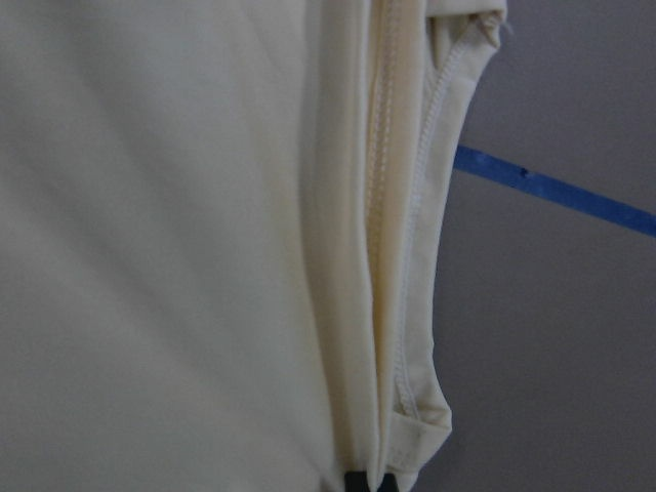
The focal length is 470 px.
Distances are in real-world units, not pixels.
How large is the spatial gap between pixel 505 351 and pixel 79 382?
0.529ft

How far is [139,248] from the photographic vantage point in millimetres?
158

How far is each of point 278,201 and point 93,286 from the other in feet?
0.224

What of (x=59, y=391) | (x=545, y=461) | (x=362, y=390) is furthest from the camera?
(x=545, y=461)

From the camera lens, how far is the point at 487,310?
0.196 metres

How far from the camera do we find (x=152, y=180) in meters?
0.157

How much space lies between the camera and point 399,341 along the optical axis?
0.181 m

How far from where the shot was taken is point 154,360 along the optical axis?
0.530 feet

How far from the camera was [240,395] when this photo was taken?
17.0 cm

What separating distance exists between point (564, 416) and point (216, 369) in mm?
149

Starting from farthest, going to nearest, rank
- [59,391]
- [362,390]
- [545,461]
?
[545,461] > [362,390] > [59,391]

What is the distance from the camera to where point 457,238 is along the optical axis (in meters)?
0.193

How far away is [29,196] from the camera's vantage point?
6.05 inches

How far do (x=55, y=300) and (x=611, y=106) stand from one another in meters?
0.238

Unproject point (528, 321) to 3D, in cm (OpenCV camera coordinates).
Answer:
(8.4, 3.3, 20.1)

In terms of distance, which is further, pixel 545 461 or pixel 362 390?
pixel 545 461

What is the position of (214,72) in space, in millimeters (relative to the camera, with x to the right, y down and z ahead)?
(-40, -60, 165)

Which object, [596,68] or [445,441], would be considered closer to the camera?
[445,441]

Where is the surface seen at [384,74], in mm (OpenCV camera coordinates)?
(21, -65, 180)

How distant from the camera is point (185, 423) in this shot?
0.164 metres

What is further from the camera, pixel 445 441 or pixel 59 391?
pixel 445 441

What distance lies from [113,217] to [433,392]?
0.132 metres

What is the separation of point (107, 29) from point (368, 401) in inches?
6.24
